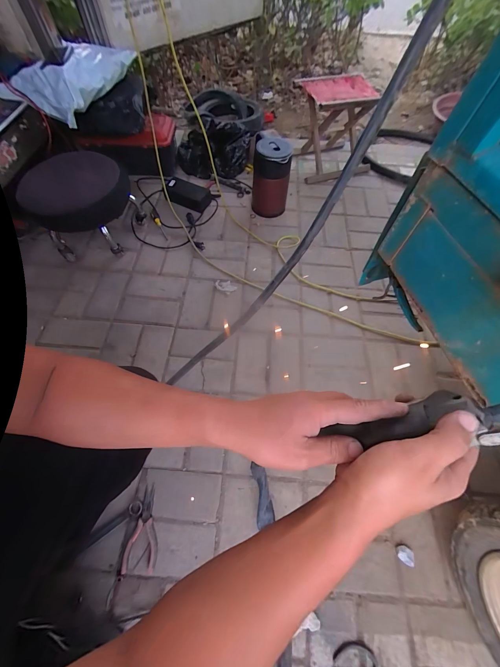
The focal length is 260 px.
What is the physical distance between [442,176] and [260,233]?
77.9 cm

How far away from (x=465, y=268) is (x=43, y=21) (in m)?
1.421

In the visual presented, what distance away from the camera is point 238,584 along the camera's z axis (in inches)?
8.40

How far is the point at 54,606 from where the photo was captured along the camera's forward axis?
50.1 cm

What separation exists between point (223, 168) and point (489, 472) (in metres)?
1.425

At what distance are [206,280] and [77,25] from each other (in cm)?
123.9

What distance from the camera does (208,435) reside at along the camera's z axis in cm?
23.4

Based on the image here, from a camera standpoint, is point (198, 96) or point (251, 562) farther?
point (198, 96)

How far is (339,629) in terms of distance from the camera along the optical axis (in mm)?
511

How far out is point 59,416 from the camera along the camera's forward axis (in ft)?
0.896

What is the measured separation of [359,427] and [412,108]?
229.5 centimetres

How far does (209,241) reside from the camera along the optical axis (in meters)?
1.002

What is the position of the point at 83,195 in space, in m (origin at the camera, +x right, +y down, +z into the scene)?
(-0.527, -0.438, 0.830)

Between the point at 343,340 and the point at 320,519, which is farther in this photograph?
the point at 343,340

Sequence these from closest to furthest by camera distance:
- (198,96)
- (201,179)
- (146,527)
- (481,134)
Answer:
(481,134) → (146,527) → (201,179) → (198,96)

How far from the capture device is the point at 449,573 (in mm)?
568

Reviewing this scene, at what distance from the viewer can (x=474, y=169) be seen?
0.305 m

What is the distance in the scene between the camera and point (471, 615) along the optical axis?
1.721 ft

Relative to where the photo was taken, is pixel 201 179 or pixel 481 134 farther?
pixel 201 179

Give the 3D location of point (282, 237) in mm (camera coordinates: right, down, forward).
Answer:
(128, -375, 1024)

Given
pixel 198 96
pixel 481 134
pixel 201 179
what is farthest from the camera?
pixel 198 96

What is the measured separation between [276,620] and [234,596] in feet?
0.118

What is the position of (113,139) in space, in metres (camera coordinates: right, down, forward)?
(-0.539, -0.765, 1.032)
